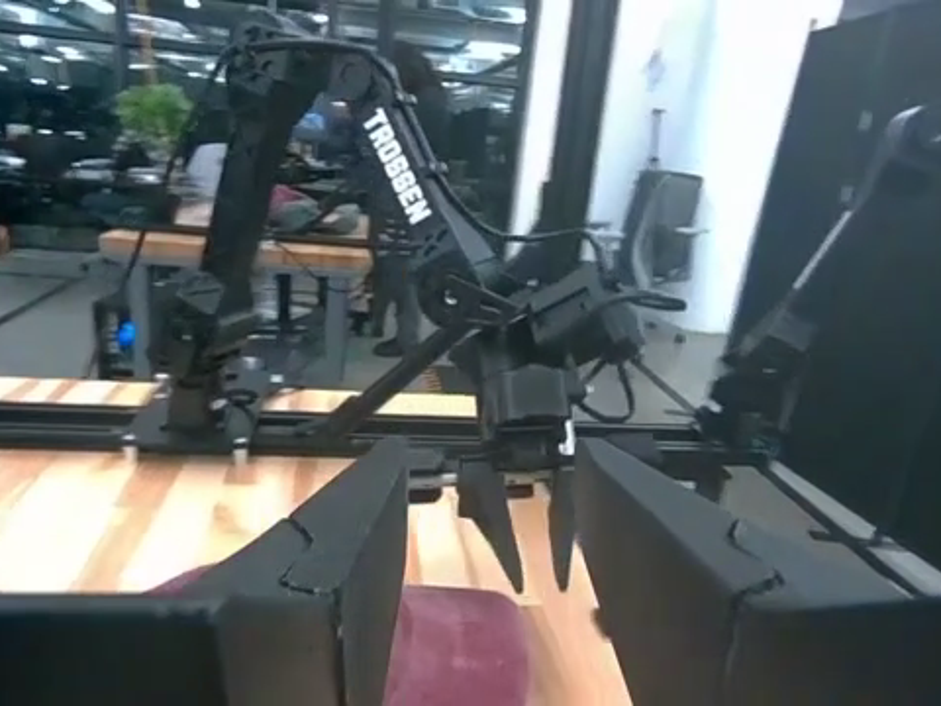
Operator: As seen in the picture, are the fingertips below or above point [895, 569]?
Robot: above
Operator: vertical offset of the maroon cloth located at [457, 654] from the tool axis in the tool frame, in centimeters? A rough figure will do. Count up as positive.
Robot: -24
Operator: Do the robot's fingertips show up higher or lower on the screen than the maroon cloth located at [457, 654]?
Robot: higher
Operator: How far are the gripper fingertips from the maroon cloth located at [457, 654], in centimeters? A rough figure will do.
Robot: 31
